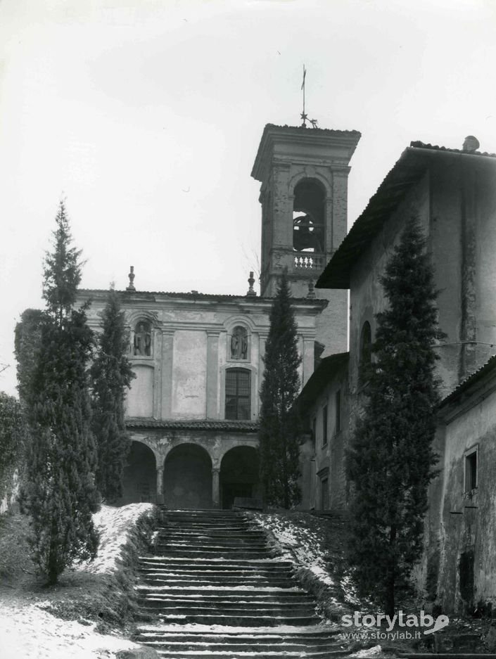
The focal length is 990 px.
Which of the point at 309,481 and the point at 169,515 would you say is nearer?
the point at 169,515

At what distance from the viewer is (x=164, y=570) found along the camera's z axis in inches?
773

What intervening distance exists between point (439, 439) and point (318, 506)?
1415cm

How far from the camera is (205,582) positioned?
741 inches

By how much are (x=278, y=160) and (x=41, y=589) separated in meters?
32.6

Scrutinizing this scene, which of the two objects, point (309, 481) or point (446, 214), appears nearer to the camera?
point (446, 214)

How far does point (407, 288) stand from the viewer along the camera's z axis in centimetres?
1809

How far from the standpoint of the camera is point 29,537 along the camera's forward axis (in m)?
16.2

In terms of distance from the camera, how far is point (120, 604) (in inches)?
644

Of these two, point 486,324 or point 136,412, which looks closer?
point 486,324

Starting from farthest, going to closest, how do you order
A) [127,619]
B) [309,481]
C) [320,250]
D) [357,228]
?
[320,250]
[309,481]
[357,228]
[127,619]

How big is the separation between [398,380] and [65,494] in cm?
615

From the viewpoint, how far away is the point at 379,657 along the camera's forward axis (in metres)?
14.2

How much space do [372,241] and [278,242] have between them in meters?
19.9

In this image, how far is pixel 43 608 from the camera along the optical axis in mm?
14844

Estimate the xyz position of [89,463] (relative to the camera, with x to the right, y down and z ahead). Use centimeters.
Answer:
(-269, 229, 1686)

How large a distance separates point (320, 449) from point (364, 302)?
8.77m

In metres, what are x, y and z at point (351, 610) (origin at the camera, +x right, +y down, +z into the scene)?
(1.75, 4.76, 16.81)

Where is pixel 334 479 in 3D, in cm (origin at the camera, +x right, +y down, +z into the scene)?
(261, 452, 2992)

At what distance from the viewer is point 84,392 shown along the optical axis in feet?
56.3

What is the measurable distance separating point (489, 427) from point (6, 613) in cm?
815

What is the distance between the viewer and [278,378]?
31.2 meters

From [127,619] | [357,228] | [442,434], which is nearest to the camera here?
[127,619]
